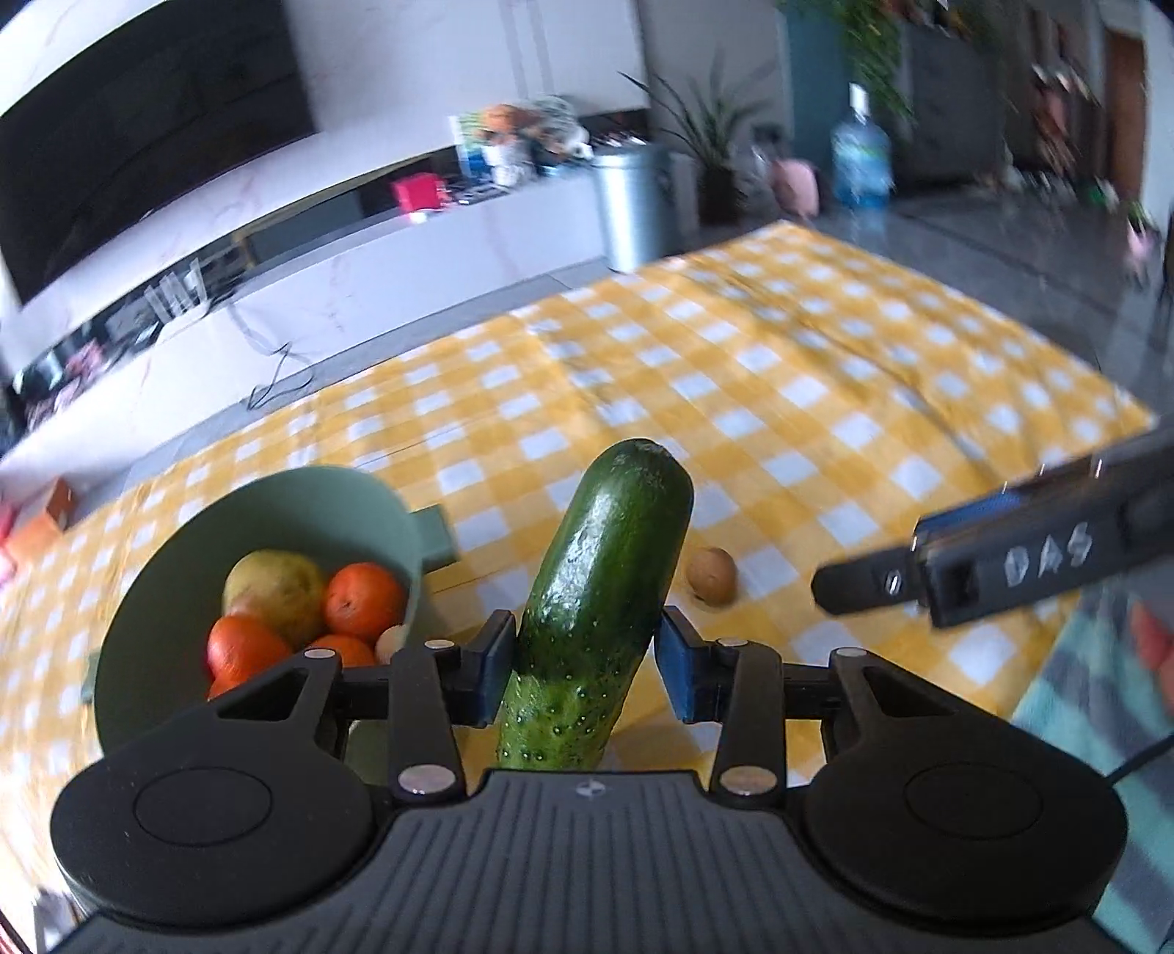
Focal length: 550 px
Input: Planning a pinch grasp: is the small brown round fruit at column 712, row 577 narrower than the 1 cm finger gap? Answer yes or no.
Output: No.
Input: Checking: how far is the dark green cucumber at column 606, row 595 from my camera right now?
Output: ~12.9 cm.
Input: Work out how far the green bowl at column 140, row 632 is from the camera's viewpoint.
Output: ~22.0 cm.
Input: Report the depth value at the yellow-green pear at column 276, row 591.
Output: ~24.4 cm.
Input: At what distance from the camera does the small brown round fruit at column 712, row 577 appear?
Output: ~26.1 cm.
